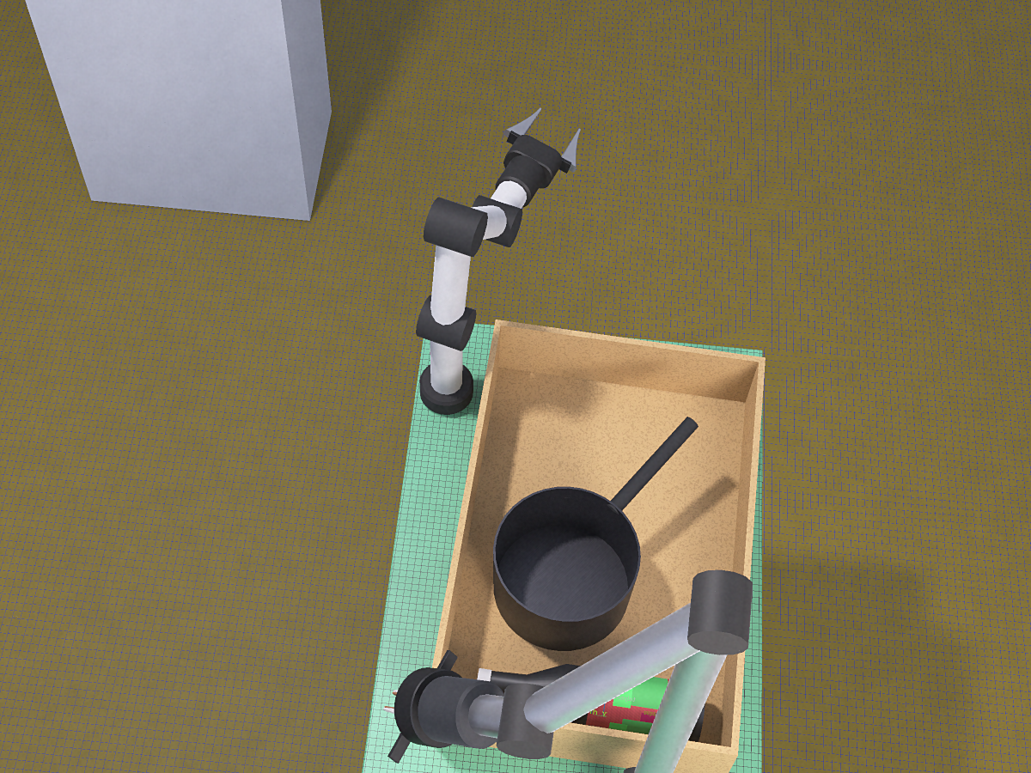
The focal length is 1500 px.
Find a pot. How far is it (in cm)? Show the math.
Pixel: (572, 559)
Edge pixels: (525, 497), (638, 541)
Size in pixels = √((638 - 525)² + (541 - 497)²) = 121 px
Real size ≈ 16.7 cm
Distance from the camera = focal length × real size / size in pixels = 1500 × 16.7 / 121 = 207.0 cm
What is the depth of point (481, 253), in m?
3.383
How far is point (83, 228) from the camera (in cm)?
337.9
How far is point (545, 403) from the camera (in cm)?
228.1
